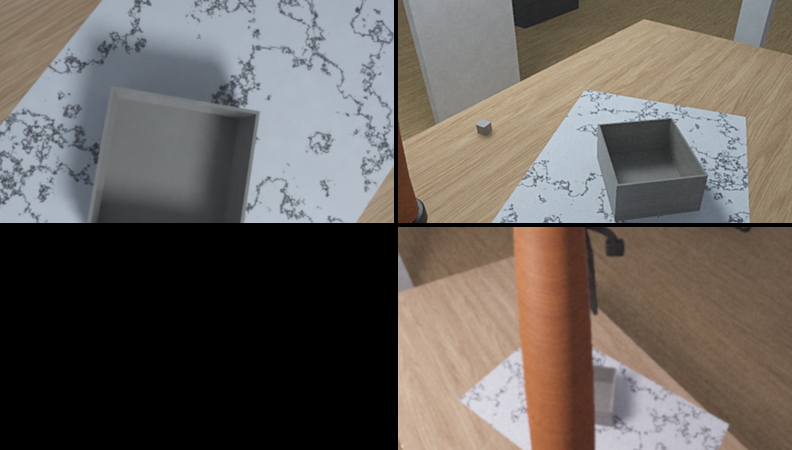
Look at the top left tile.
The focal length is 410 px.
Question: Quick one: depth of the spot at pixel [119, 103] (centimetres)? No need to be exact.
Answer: 46 cm

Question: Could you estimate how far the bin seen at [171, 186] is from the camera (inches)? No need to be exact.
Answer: 18 in

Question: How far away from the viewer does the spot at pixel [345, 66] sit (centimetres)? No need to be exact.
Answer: 50 cm

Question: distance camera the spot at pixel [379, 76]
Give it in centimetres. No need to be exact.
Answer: 50 cm

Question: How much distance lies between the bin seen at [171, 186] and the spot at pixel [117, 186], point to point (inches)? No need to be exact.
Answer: 2 in

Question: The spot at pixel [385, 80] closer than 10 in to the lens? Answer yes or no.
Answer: No

